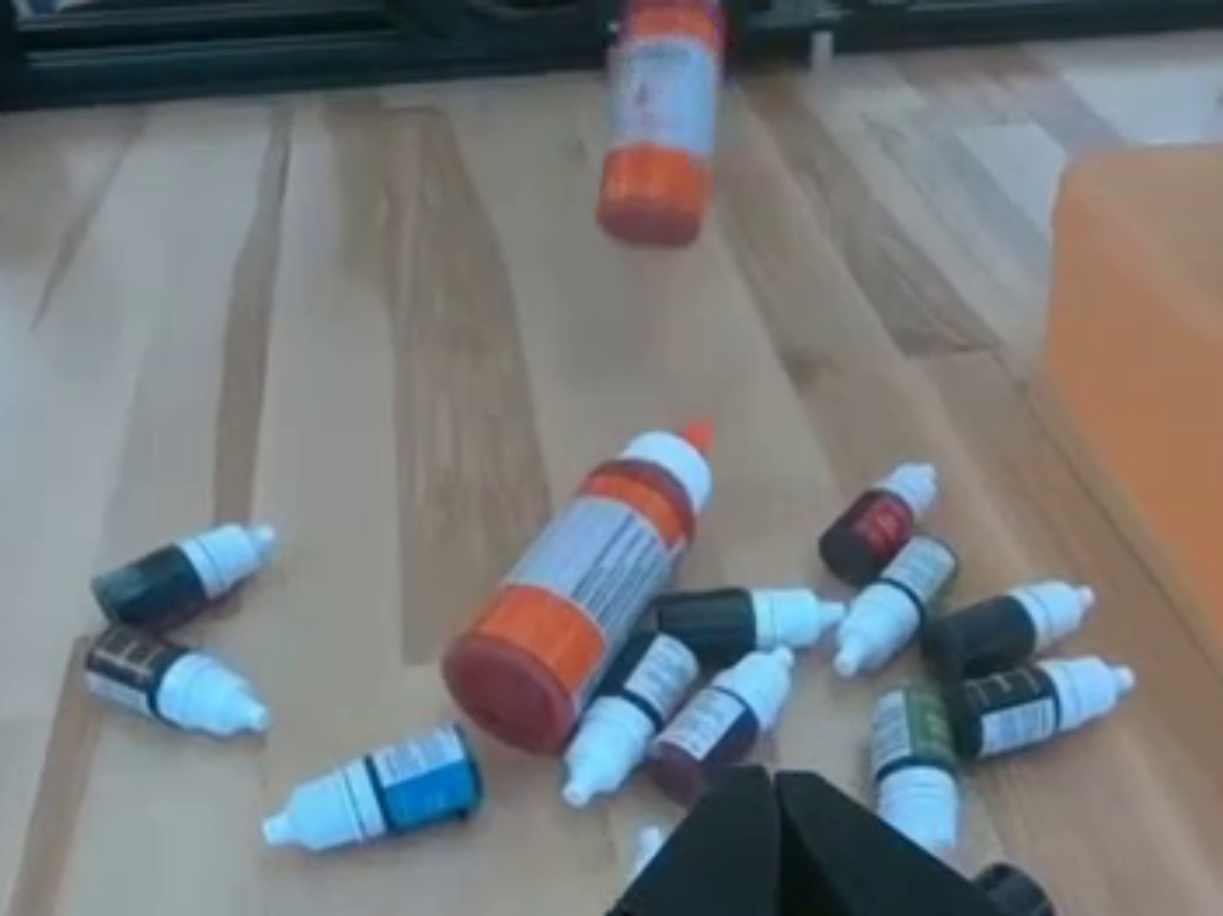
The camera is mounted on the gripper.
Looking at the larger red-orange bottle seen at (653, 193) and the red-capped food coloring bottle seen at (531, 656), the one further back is the larger red-orange bottle.
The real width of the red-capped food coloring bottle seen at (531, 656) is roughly 31 millimetres.
